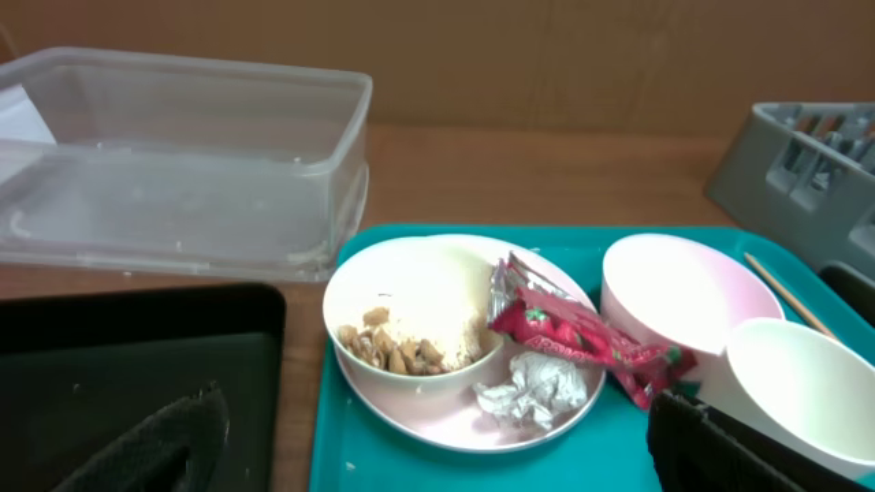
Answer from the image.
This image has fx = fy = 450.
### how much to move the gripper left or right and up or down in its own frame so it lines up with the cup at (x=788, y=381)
right by 0.176 m, then down by 0.086 m

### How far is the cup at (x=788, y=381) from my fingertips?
0.219 m

